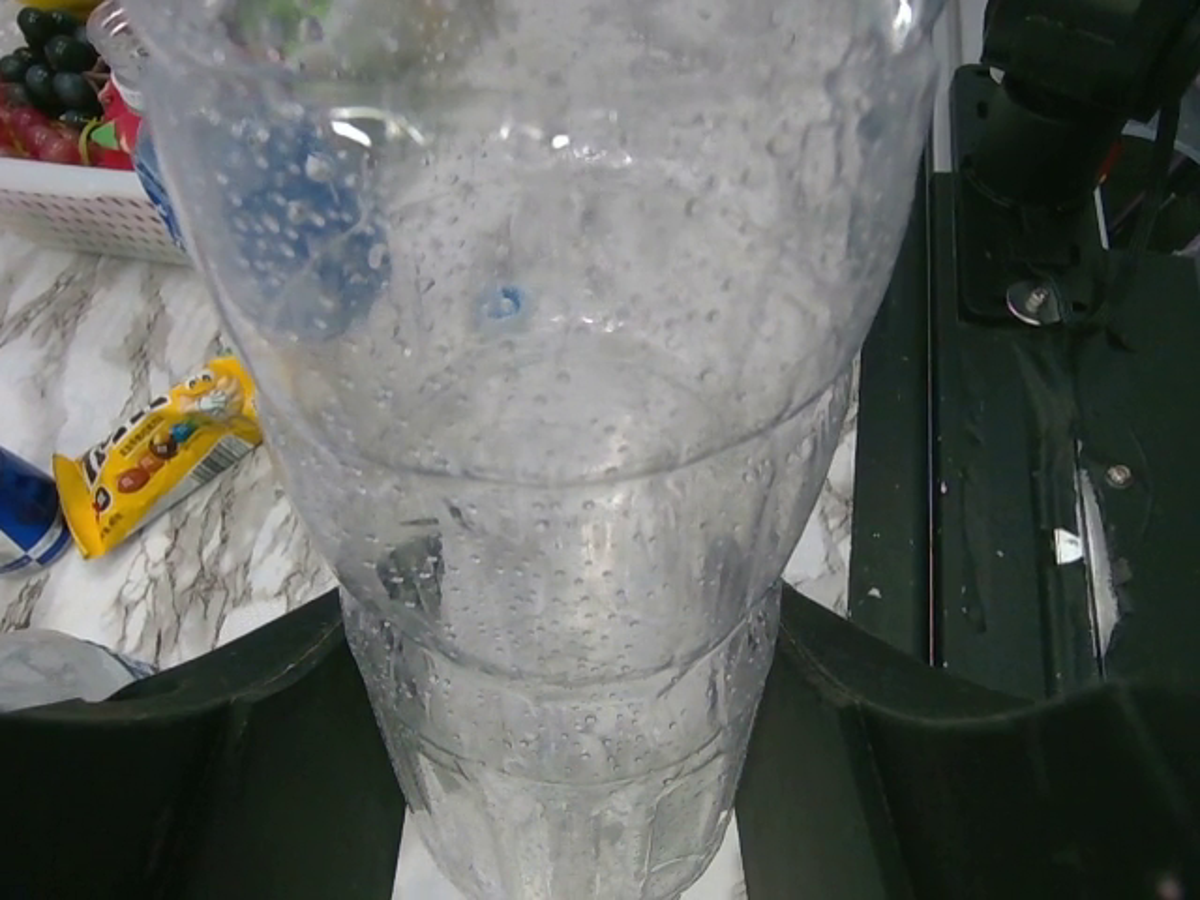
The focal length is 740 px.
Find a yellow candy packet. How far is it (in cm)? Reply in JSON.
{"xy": [194, 430], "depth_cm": 35.7}
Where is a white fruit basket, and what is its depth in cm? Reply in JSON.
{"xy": [64, 220], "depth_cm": 41.2}
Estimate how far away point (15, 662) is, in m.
0.172
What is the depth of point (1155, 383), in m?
0.345
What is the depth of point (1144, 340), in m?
0.356
